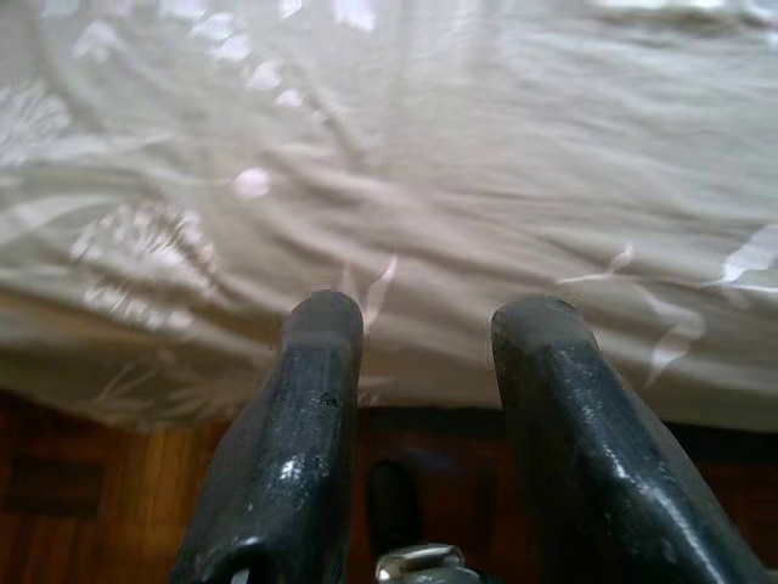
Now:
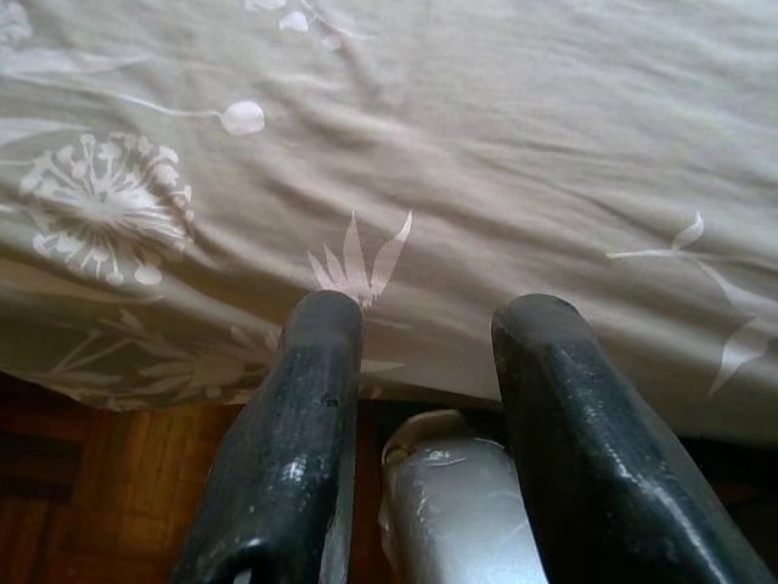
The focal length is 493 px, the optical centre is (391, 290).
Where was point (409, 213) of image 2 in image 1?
[393, 257]
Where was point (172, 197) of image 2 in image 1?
[197, 253]
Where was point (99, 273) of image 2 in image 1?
[139, 319]
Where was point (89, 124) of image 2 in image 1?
[124, 196]
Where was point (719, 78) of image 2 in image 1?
[641, 128]
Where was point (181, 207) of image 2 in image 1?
[206, 261]
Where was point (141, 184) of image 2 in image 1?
[171, 243]
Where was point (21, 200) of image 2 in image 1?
[72, 262]
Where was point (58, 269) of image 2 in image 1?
[106, 318]
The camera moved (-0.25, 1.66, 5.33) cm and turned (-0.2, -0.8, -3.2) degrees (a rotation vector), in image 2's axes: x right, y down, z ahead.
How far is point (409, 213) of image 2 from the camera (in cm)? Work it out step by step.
Match in image 1: (393, 257)
Lens distortion: small
With the camera's turn undone = (393, 257) rotated by (0.2, 0.8, 3.2) degrees = (402, 256)
Parallax in y = 256 - 213 = 43 px
Pixels from centre = 256 - 290 = -34 px
Depth = (focal length × move down - pixels from centre × move ahead) / parallax = (493 × 1.66 - (-34) × 5.33) / 43 = (818.38 - (-181.22)) / 43 = 999.6 / 43 = 23.2 cm
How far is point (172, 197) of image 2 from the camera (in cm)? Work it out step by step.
Match in image 1: (197, 253)
Lens distortion: small
With the camera's turn undone = (197, 253) rotated by (0.2, 0.8, 3.2) degrees = (207, 241)
Parallax in y = 241 - 197 = 44 px
Pixels from centre = 241 - 290 = -49 px
Depth = (focal length × move down - pixels from centre × move ahead) / parallax = (493 × 1.66 - (-49) × 5.33) / 44 = (818.38 - (-261.17)) / 44 = 1079.55 / 44 = 24.5 cm
